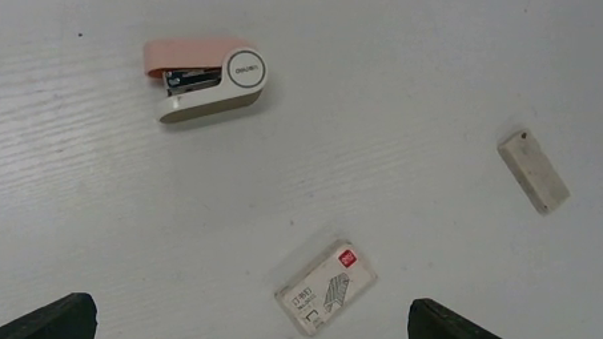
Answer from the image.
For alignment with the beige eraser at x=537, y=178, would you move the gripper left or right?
right
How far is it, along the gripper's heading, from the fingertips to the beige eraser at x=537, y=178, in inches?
6.6 inches
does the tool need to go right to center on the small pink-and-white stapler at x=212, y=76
no
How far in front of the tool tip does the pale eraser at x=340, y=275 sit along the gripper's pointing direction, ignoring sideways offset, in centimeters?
9.7 centimeters
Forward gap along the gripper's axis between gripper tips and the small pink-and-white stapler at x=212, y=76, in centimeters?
17.0 centimeters
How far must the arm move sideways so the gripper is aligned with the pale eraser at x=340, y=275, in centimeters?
right 4.7 centimeters
